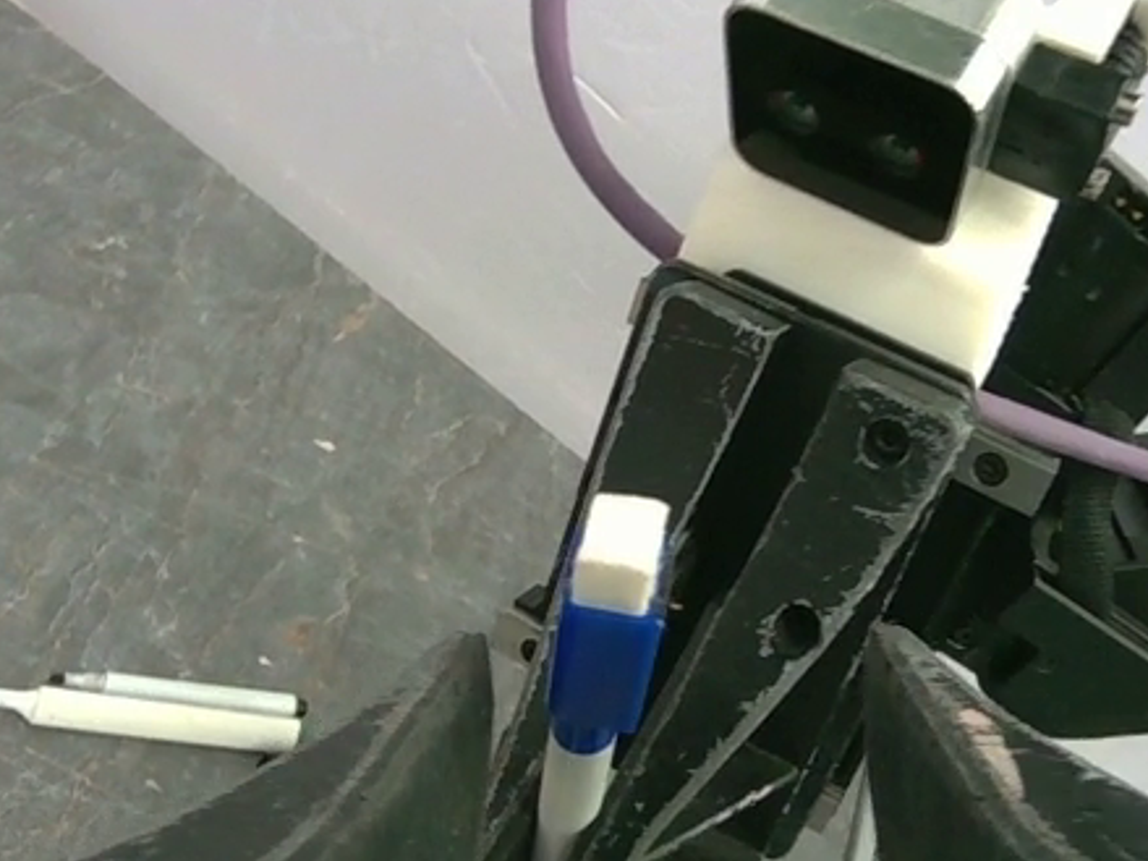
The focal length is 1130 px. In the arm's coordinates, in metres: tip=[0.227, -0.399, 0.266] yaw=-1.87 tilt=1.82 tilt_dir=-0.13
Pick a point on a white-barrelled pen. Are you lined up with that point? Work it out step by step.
White-barrelled pen: at (53, 707)
Spot straight below the gripper: (597, 749)
Gap right in the picture ~ -0.085 m
Gap up in the picture ~ 0.155 m
Picture right, in the arm's axes = (cos(yaw), sin(yaw)) = (cos(-1.87), sin(-1.87)) = (-0.295, -0.956)
Picture up, in the arm's axes = (-sin(yaw), cos(yaw)) = (0.956, -0.295)
Move = gap right * picture right + gap up * picture up = -0.085 * (-0.295, -0.956) + 0.155 * (0.956, -0.295) = (0.173, 0.036) m
Target = tip + move = (0.227, -0.399) + (0.173, 0.036) = (0.400, -0.363) m
Distance to move = sqrt(0.173**2 + 0.036**2) = 0.177 m
Lined up (within 0.02 m)? 0.177 >= 0.02, so no
